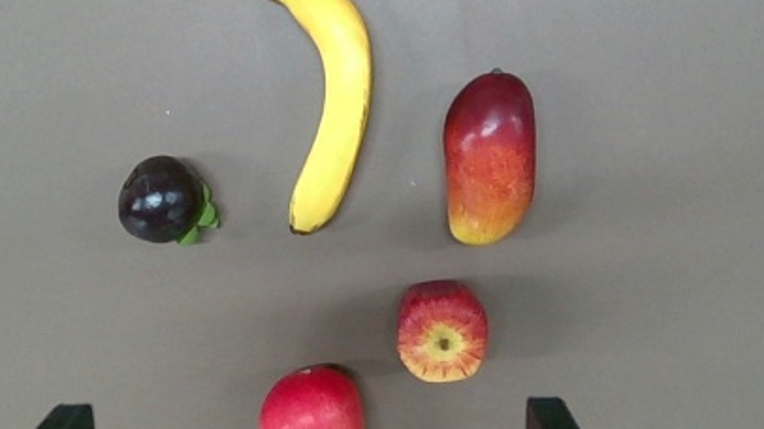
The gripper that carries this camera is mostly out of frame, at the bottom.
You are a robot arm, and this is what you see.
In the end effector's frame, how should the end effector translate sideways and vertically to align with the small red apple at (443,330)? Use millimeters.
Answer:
Shift 65 millimeters right and 94 millimeters down.
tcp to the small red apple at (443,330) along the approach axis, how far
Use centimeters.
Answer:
32.2 centimeters.
